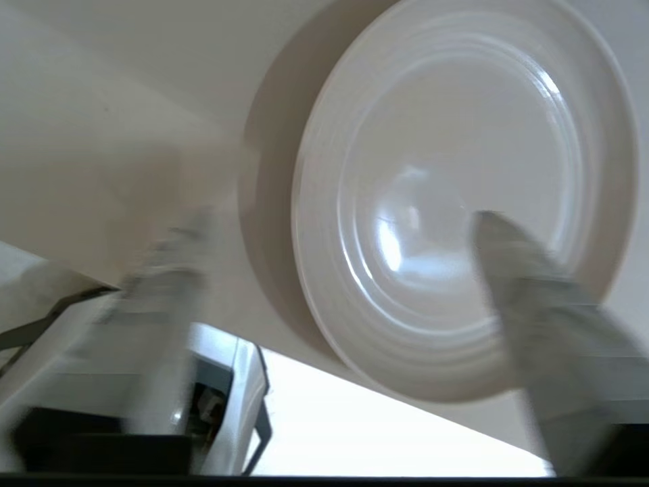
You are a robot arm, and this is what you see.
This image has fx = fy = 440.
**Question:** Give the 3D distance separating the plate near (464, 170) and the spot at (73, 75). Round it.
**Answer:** 0.19 metres.

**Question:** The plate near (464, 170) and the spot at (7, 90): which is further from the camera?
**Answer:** The plate near (464, 170).

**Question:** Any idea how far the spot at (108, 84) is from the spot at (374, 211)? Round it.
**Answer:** 0.13 metres.

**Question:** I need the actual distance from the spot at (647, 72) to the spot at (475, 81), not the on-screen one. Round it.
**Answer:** 0.14 metres.

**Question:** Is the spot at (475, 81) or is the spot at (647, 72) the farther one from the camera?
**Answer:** The spot at (647, 72).

